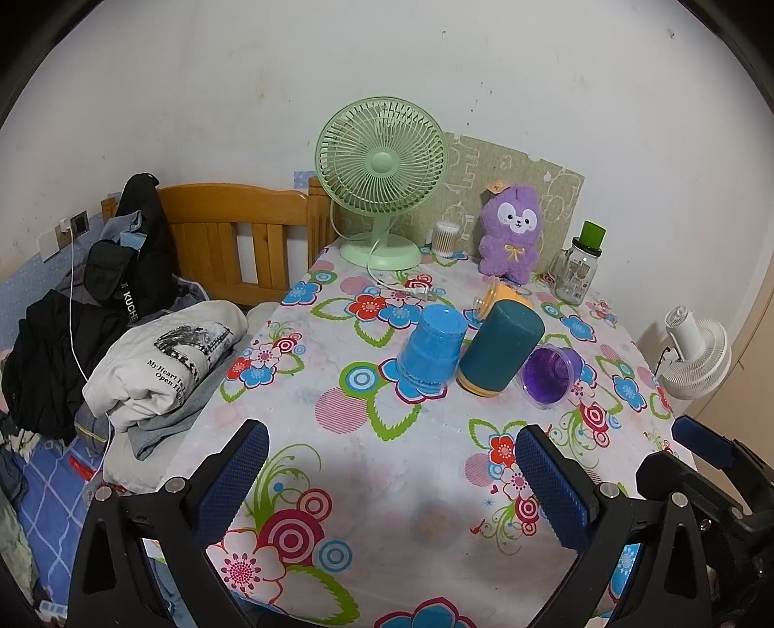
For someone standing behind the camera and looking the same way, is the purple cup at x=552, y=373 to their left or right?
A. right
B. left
A.

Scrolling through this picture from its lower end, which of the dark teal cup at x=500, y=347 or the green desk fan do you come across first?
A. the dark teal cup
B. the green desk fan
A.

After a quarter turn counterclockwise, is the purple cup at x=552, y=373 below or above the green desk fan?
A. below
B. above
B.

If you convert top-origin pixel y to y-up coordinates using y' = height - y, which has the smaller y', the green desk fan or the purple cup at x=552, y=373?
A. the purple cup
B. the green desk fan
A.

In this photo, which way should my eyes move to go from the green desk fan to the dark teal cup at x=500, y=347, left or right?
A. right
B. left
A.

